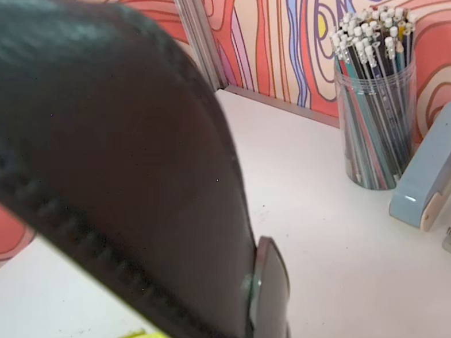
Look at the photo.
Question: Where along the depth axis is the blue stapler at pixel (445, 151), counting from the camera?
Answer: 42 cm.

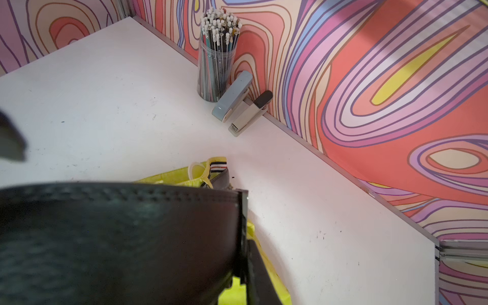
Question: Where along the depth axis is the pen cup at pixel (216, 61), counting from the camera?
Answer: 39 cm.

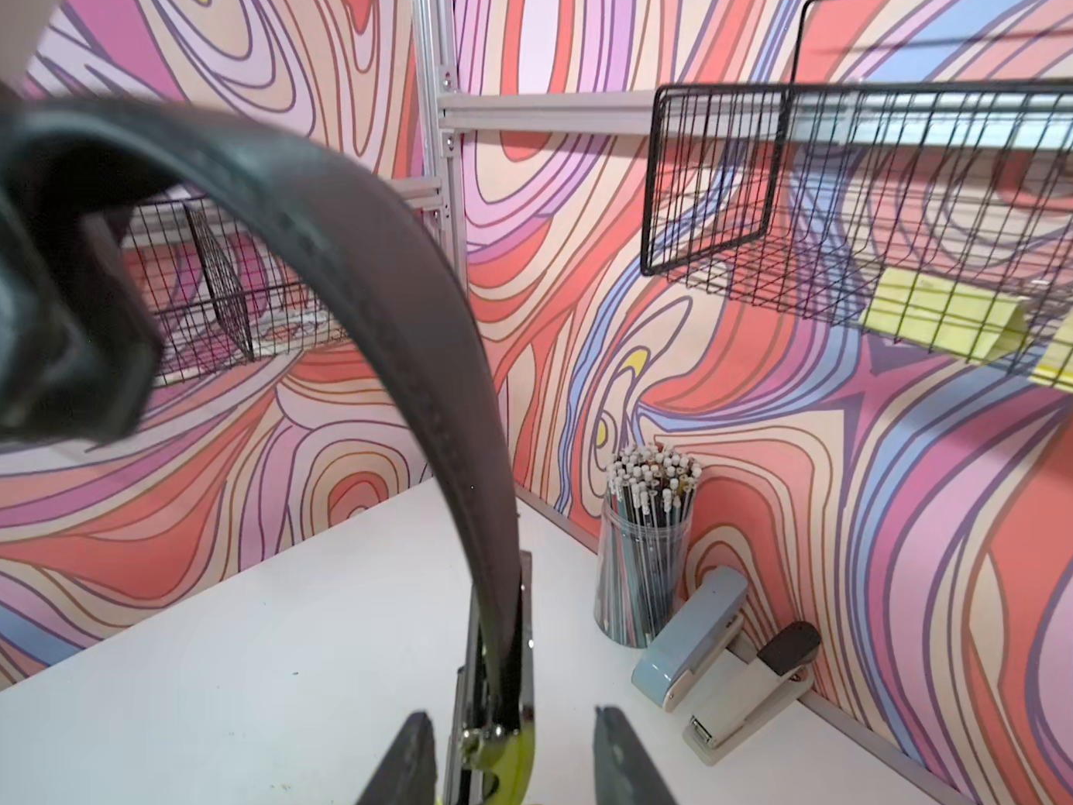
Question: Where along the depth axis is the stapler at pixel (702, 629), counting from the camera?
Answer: 49 cm.

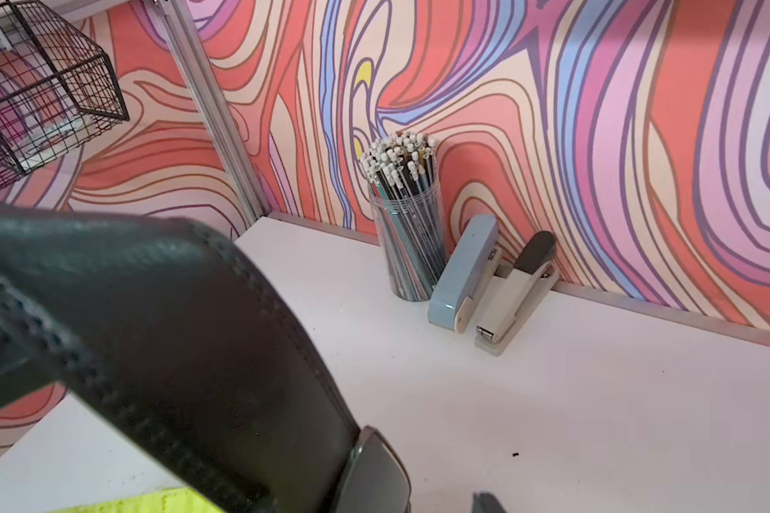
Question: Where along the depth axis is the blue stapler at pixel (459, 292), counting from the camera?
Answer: 50 cm.

